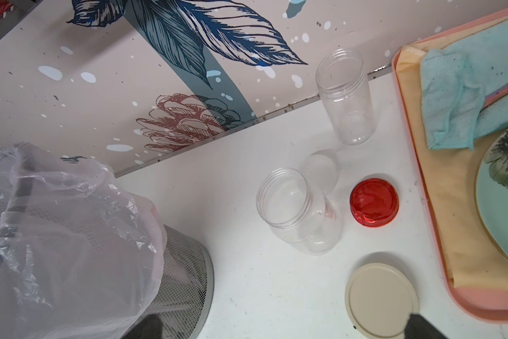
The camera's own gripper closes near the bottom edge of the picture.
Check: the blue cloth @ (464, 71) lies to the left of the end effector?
nope

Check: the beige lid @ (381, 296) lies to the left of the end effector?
nope

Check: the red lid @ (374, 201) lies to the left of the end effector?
nope

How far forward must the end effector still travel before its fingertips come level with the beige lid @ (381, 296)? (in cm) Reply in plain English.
The beige lid @ (381, 296) lies ahead of the gripper tips, along the gripper axis, by 14.1 centimetres.

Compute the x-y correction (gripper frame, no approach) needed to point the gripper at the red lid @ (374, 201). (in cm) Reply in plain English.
The in-plane displacement from the gripper axis to the red lid @ (374, 201) amounts to 12.3 centimetres right and 7.9 centimetres down.

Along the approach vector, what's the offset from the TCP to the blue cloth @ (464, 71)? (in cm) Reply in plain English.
Along the gripper's pointing direction, the blue cloth @ (464, 71) lies ahead of the fingertips by 30.3 centimetres.

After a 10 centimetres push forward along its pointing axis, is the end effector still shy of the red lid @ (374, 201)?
yep

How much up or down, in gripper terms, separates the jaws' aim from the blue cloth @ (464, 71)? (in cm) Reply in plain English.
According to the wrist camera, the blue cloth @ (464, 71) sits relative to the claw's center line at 6.8 centimetres up.

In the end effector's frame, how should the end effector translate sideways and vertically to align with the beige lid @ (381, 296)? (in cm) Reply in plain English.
To line the gripper up with the beige lid @ (381, 296) in its own frame, it should move 11.4 centimetres right and 14.6 centimetres down.

